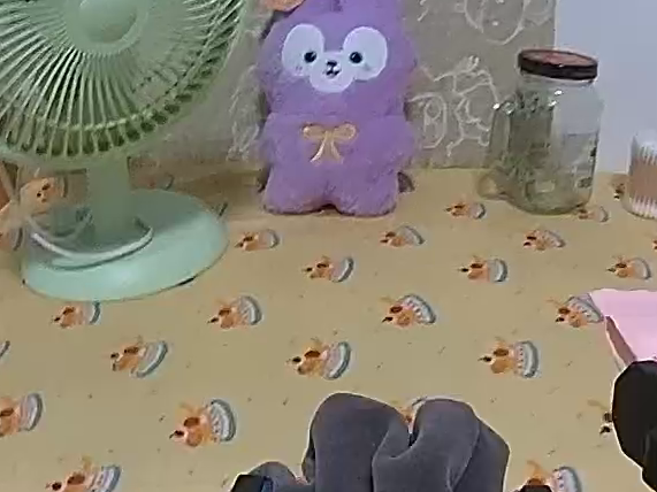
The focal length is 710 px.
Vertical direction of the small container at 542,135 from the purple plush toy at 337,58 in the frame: down
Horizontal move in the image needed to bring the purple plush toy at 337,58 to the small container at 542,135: right.
